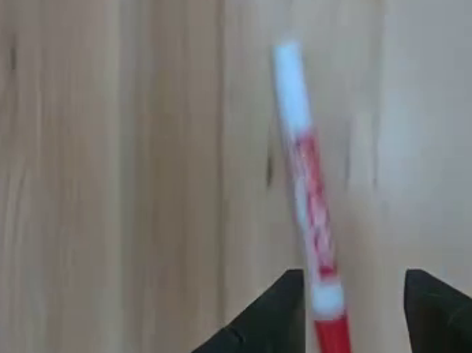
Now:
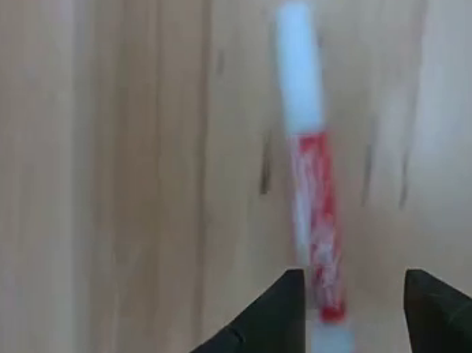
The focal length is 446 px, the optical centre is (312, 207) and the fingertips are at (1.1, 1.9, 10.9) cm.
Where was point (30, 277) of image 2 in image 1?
[85, 272]
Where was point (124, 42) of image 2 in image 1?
[157, 72]
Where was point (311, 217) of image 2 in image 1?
[307, 201]
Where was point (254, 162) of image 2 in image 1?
[261, 162]
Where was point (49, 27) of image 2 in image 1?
[100, 66]
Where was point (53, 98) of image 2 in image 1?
[103, 120]
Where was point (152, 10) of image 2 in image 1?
[177, 50]
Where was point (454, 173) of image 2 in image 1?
[412, 172]
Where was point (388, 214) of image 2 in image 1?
[365, 200]
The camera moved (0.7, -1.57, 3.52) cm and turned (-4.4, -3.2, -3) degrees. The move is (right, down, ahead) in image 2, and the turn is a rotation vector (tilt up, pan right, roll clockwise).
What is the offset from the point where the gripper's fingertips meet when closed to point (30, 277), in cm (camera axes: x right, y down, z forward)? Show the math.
In image 1: (85, 272)
Lens distortion: small
Without the rotation = (85, 272) rotated by (4.4, 3.2, 3) degrees = (115, 225)
Disparity in x = 115 - 30 = 85 px
Pixels from centre = 115 - 312 = -197 px
Depth = (focal length * move right - pixels from centre * move ahead) / disparity = (446 * 0.7 - (-197) * 3.52) / 85 = (312.2 - (-693.44)) / 85 = 1005.64 / 85 = 11.8 cm
Right of the camera = (x - centre x) * depth / focal length = (30 - 312) * 11.8 / 446 = -7.5 cm
Down from the camera = (y - centre y) * depth / focal length = (277 - 207) * 11.8 / 446 = 1.9 cm
From the fingertips = (right, down, depth) - fingertips = (-7.5, 1.9, 11.8) - (1.1, 1.9, 10.9) = (-8.6, 0.0, 0.9) cm
Would the fingertips close on that exact spot? no
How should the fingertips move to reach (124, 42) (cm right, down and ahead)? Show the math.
In image 1: (157, 72)
Lens distortion: small
Without the rotation = (157, 72) rotated by (4.4, 3.2, 3) degrees = (189, 29)
Disparity in x = 189 - 124 = 65 px
Pixels from centre = 189 - 312 = -123 px
Depth = (focal length * move right - pixels from centre * move ahead) / disparity = (446 * 0.7 - (-123) * 3.52) / 65 = (312.2 - (-432.96)) / 65 = 745.16 / 65 = 11.5 cm
Right of the camera = (x - centre x) * depth / focal length = (124 - 312) * 11.5 / 446 = -4.8 cm
Down from the camera = (y - centre y) * depth / focal length = (42 - 207) * 11.5 / 446 = -4.3 cm
From the fingertips = (right, down, depth) - fingertips = (-4.8, -4.3, 11.5) - (1.1, 1.9, 10.9) = (-5.9, -6.2, 0.6) cm
Would the fingertips close on that exact spot? no
